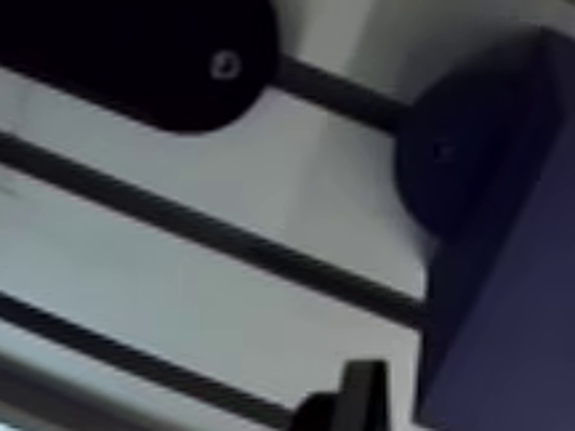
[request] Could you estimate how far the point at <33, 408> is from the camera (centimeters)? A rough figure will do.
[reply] 31 centimeters.
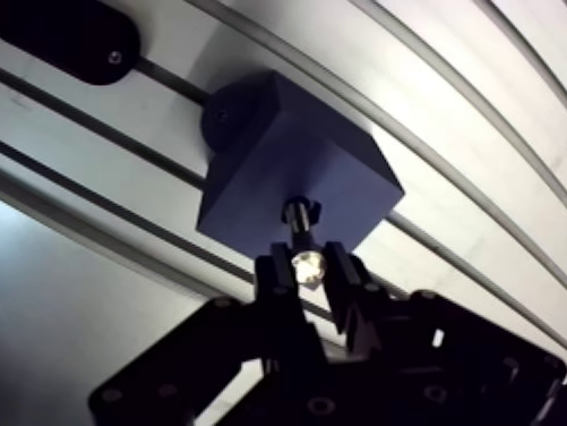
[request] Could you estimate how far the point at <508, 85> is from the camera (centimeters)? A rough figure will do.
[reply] 25 centimeters.
